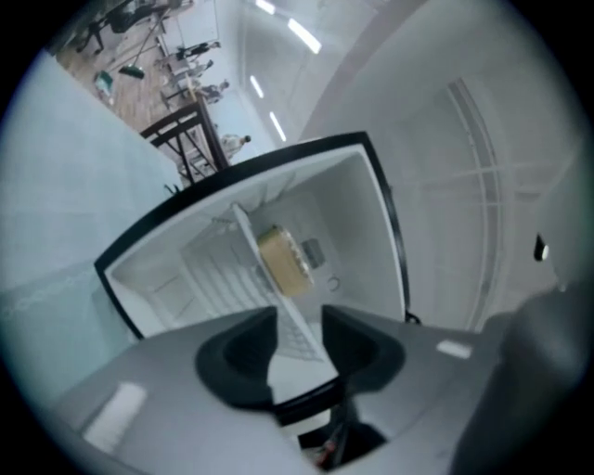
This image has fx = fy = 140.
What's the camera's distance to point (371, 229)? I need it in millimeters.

227 millimeters.

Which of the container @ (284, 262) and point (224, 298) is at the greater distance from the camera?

Point (224, 298).

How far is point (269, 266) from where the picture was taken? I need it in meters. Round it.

0.19 meters.

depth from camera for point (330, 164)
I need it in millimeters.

193 millimeters.

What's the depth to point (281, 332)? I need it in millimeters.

364 millimeters.

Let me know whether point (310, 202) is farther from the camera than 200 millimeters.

Yes.

